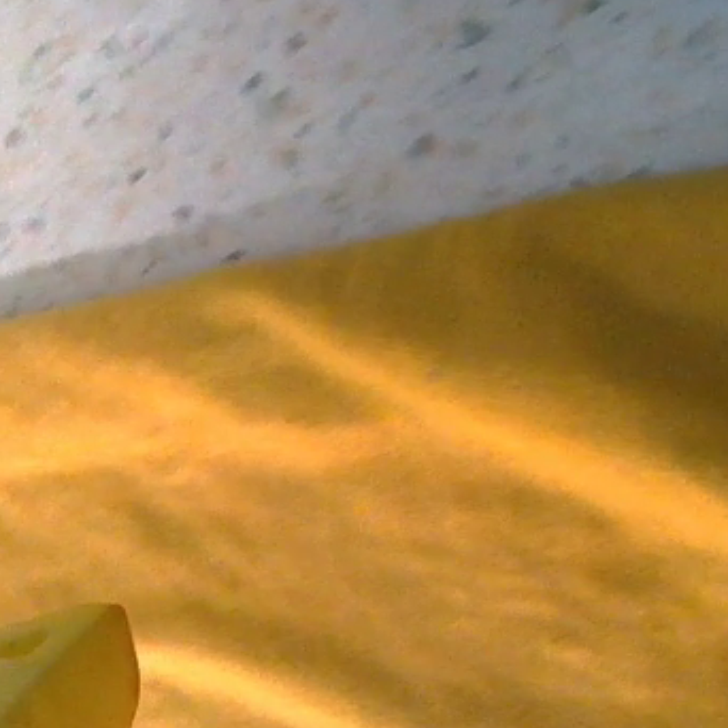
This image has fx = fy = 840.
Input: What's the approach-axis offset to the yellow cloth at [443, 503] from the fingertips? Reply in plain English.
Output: Roughly 2.1 centimeters.
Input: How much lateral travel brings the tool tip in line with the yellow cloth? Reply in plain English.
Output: 0.1 centimeters right, roughly.
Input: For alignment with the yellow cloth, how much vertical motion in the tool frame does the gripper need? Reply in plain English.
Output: Moving 0.4 centimeters up aligns it.
